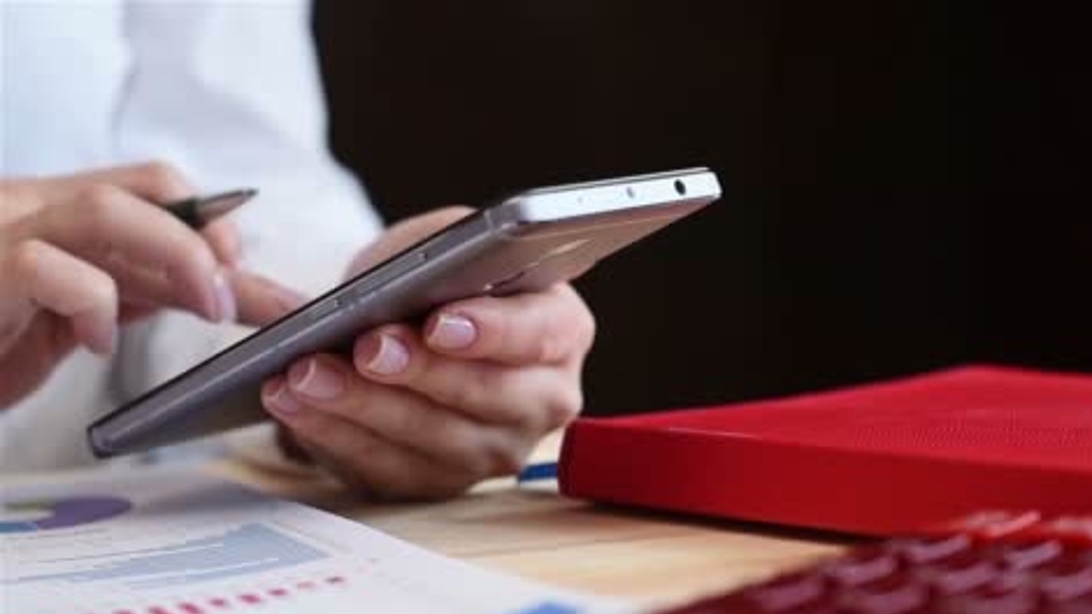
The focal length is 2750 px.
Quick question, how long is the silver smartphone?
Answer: ~0.145 m
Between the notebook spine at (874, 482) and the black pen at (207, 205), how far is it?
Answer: ~0.227 m
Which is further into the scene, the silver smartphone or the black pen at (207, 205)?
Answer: the black pen
